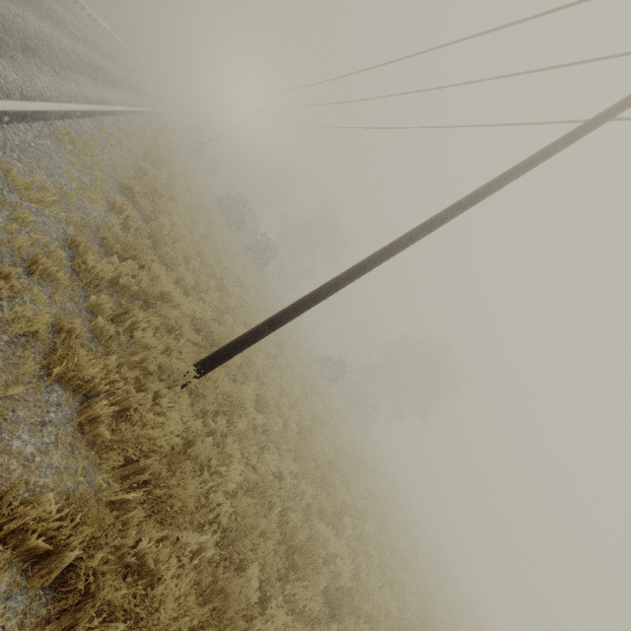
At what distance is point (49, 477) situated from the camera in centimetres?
291

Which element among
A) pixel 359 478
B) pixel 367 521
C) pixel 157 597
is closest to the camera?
pixel 157 597

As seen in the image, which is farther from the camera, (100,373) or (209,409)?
(209,409)

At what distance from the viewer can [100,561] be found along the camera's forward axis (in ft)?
8.80

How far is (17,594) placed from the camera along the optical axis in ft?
7.41

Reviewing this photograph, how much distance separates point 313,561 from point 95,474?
4.36 meters

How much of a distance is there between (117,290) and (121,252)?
3.44 ft

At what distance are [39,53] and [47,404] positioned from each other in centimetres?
1139

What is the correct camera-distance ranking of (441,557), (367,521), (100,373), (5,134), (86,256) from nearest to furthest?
(100,373)
(86,256)
(5,134)
(367,521)
(441,557)

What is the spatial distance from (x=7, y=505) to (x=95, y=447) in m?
1.30

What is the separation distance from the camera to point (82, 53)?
47.8ft

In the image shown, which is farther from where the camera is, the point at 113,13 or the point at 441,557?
the point at 113,13

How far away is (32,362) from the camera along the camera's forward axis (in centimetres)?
341

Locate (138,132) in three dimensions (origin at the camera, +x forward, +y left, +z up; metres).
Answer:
(17.50, 9.82, 10.14)

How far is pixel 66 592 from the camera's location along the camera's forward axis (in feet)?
8.25

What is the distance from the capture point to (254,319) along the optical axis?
15.7 metres

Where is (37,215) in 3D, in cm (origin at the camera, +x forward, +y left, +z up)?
(500, 440, 158)

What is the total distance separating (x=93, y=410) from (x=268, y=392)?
599 cm

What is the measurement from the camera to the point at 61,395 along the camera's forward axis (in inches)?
138

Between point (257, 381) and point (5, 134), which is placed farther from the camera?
point (257, 381)
